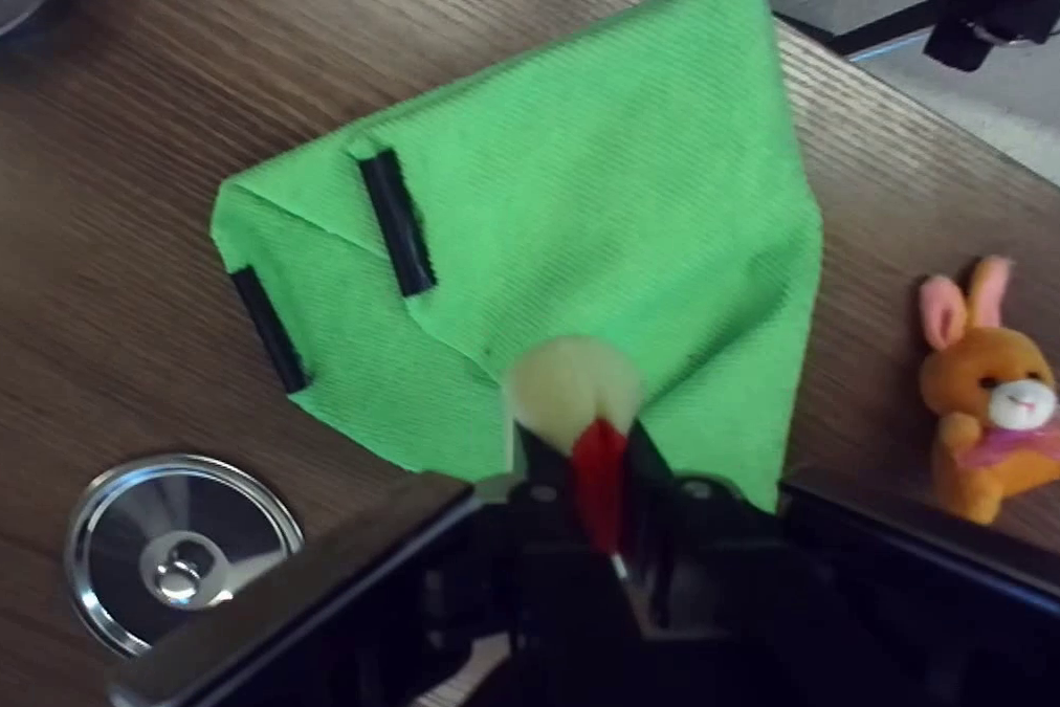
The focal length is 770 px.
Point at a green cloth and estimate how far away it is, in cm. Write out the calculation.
Location: (602, 158)
Edge pixels: (216, 201), (818, 258)
Apparent size = √((818 − 216)² + (258 − 201)²) = 605 px
Real size ≈ 21.1 cm
Depth = focal length × real size ÷ apparent size = 770 × 21.1 ÷ 605 = 26.9 cm
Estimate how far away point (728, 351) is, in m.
0.276
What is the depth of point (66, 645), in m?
0.323
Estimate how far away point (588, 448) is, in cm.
14.8
